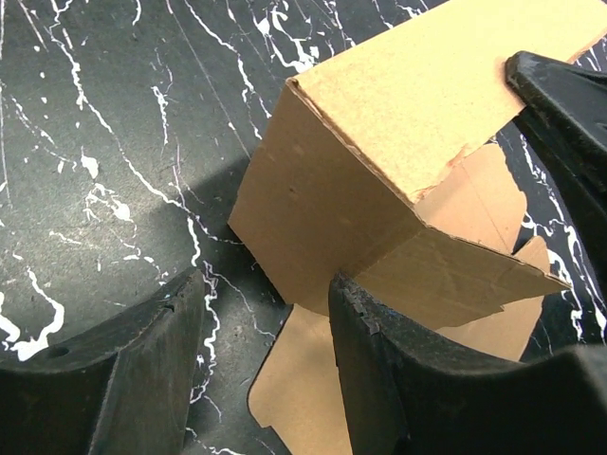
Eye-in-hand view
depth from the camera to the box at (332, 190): 12.8 centimeters
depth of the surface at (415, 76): 13.5 centimeters
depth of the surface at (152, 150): 17.5 centimeters
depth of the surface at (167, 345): 9.4 centimeters
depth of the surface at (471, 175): 30.5 centimeters
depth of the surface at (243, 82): 20.8 centimeters
